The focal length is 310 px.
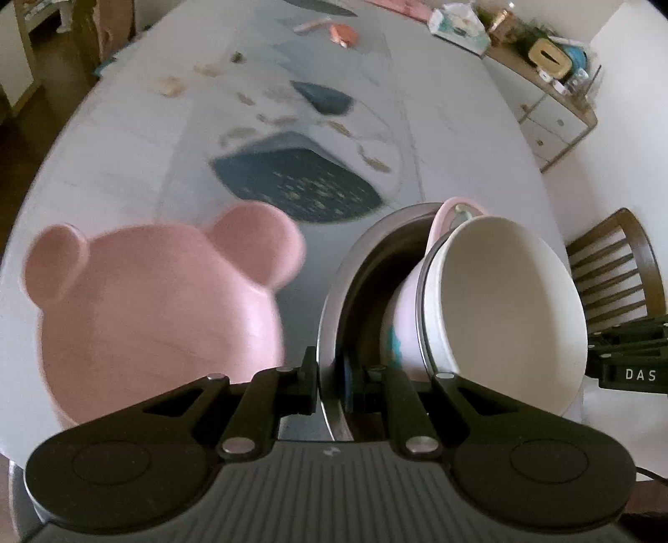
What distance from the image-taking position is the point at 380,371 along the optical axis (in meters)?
0.103

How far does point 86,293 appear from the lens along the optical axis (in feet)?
0.644

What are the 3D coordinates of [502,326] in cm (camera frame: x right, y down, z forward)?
(9.7, 2.7, 15.6)

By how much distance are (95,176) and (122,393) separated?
23.7 centimetres

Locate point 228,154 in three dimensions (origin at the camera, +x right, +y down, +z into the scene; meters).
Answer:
(-0.112, -0.138, 0.315)

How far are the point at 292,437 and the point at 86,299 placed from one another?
0.206m

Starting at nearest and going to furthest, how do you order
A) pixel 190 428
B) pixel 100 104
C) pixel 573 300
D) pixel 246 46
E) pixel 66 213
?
pixel 190 428 < pixel 573 300 < pixel 66 213 < pixel 100 104 < pixel 246 46

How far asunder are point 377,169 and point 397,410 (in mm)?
335

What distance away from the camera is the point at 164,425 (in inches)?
2.39

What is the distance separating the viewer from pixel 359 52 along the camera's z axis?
0.473 metres

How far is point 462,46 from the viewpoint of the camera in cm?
64.0

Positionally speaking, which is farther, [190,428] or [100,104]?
[100,104]

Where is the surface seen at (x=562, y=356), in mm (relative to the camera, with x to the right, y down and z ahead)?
(134, 45, 139)

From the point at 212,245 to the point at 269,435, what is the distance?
18.8cm

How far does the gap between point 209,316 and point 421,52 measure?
0.702 meters

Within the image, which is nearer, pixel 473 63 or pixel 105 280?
pixel 105 280

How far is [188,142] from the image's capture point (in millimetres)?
308

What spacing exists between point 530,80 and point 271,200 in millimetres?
996

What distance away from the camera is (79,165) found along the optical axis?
10.26 inches

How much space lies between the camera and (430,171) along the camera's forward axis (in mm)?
389

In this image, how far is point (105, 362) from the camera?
19.5cm

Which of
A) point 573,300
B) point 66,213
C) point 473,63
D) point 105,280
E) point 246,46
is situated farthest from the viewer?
point 473,63

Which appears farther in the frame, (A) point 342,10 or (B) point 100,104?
(A) point 342,10
